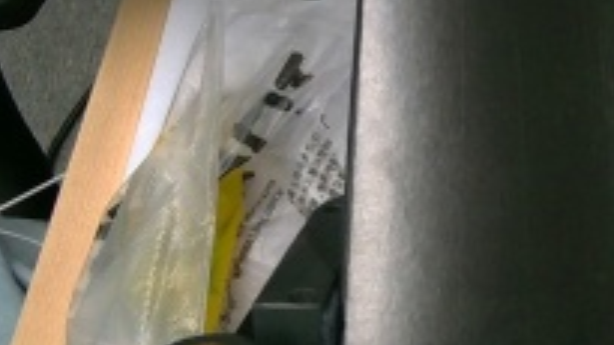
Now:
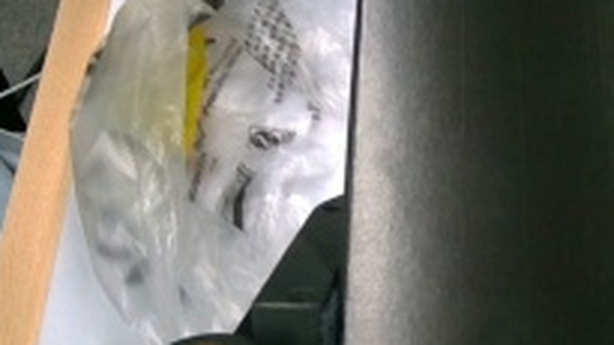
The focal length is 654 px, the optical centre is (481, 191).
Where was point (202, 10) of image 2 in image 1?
[239, 153]
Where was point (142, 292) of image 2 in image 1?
out of view
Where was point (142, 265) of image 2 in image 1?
out of view
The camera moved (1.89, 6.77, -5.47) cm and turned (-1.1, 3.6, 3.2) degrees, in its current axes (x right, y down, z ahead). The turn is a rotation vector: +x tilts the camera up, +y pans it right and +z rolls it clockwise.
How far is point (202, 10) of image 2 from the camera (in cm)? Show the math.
Same point in image 1: (239, 153)
Lens distortion: small
With the camera's turn undone = (239, 153) rotated by (1.1, -3.6, -3.2) degrees = (189, 154)
Shift in y = 154 − 10 = 144 px
Pixels from centre = 154 − 191 = -37 px
Depth = (focal length × move down − pixels from centre × move ahead) ÷ shift = (654 × 6.77 − (-37) × (-5.47)) ÷ 144 = (4427.58 − 202.39) ÷ 144 = 4225.19 ÷ 144 = 29.3 cm
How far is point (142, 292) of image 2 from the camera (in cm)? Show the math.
Same point in image 1: out of view, so can't triangulate
Estimated depth ≈ 25.4 cm
